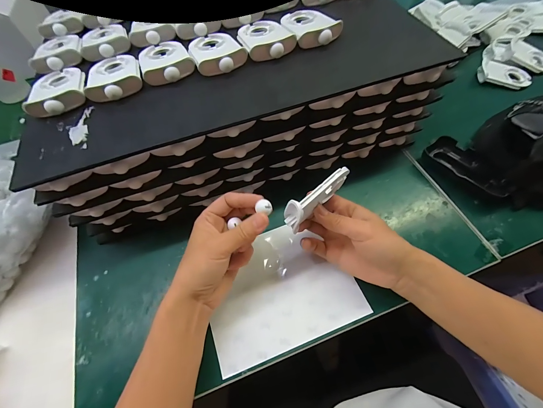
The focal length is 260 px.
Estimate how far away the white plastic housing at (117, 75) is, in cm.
29.7
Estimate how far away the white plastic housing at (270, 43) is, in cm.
31.4
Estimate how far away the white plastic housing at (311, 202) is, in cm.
25.5
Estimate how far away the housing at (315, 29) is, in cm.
32.0
